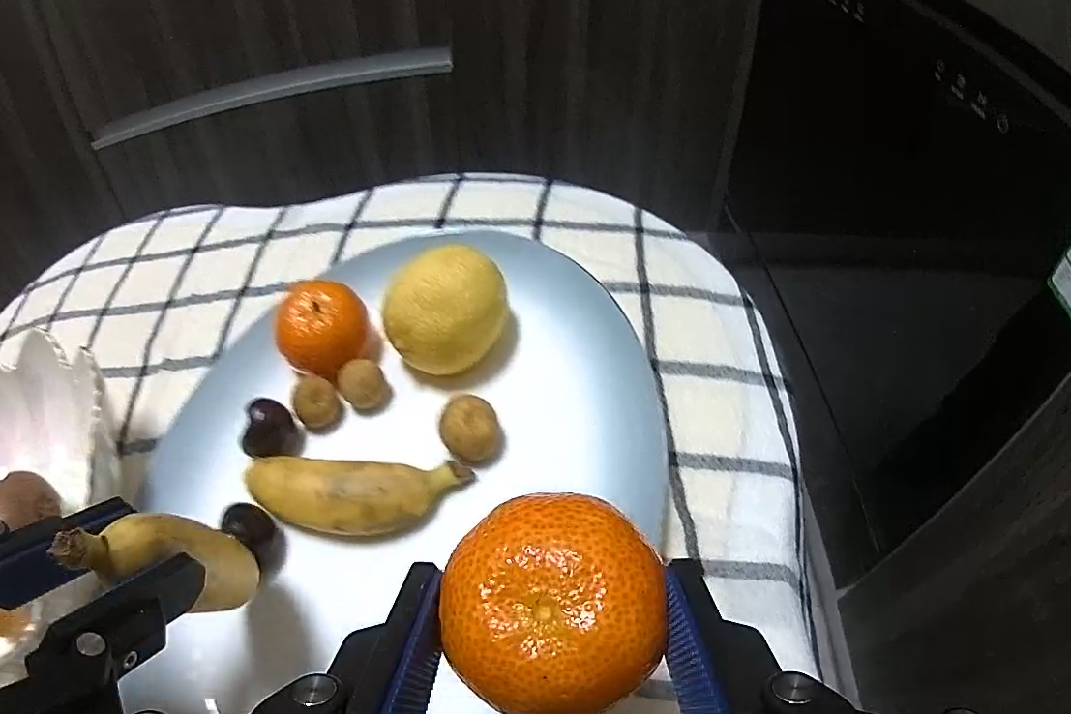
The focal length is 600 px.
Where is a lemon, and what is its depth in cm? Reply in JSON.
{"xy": [447, 307], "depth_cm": 24.8}
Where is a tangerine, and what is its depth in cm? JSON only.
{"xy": [554, 585], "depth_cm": 10.0}
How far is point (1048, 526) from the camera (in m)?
0.289
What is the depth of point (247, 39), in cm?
59.6
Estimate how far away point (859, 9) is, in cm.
40.3
